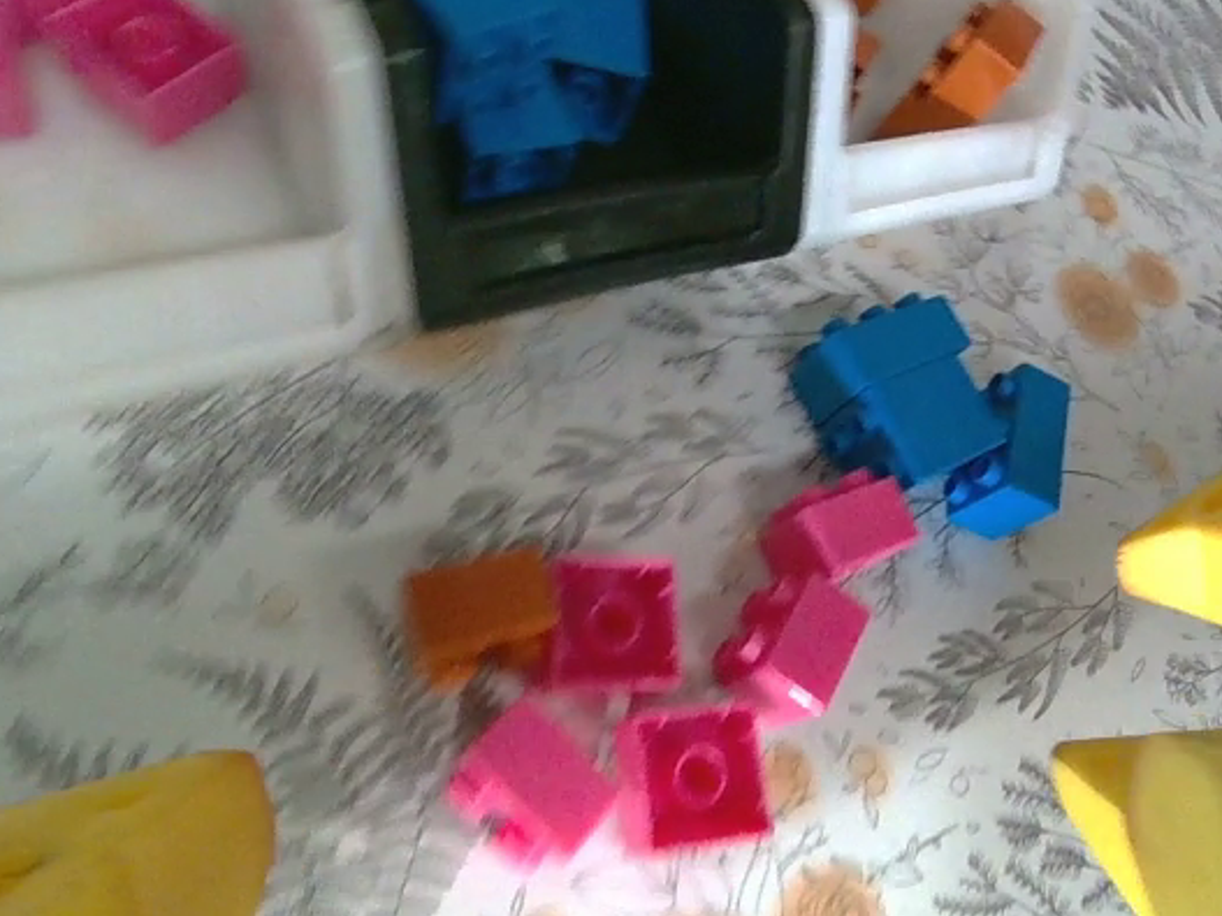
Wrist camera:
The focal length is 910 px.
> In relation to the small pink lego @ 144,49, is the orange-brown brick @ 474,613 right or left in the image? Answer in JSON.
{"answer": "right"}
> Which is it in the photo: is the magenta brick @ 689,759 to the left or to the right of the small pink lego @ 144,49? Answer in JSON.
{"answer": "right"}
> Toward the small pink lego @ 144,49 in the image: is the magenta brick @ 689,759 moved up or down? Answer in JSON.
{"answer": "up"}
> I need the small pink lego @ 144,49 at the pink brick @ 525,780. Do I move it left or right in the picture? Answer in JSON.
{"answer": "right"}
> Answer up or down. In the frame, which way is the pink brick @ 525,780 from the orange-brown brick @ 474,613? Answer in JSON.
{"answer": "down"}
